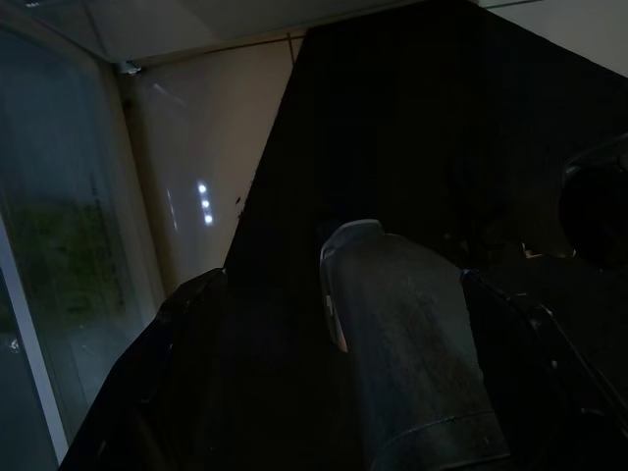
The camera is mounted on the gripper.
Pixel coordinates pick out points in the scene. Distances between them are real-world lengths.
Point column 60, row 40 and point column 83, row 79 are 0.053 metres apart.
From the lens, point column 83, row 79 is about 0.483 metres away.
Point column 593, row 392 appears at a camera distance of 0.065 metres.
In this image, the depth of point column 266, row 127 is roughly 0.600 metres.
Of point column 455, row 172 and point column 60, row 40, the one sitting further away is point column 455, row 172.
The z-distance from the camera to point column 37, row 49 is 0.417 metres.
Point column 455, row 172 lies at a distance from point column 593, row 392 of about 0.597 metres.
